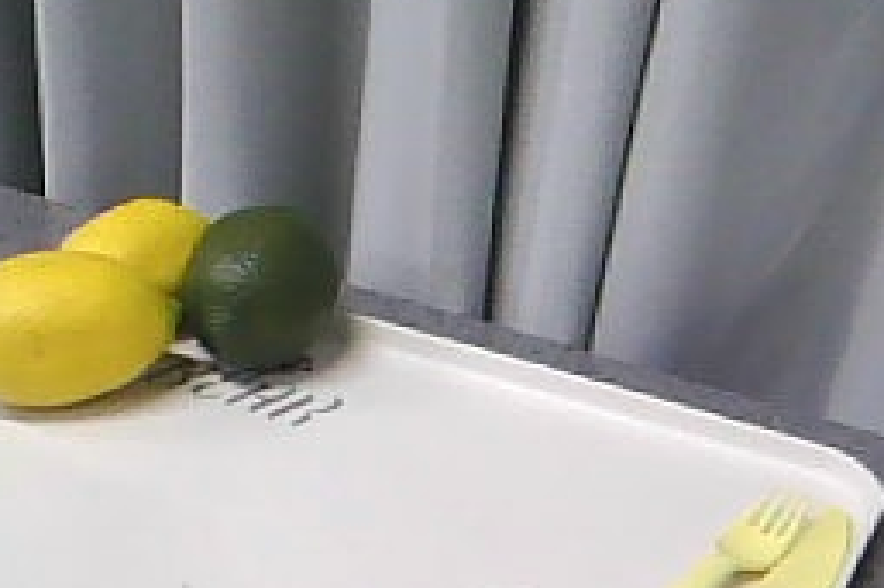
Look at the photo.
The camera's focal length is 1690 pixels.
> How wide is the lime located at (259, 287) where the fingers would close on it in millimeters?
approx. 66 millimetres
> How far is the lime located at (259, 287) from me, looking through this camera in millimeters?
approx. 707 millimetres
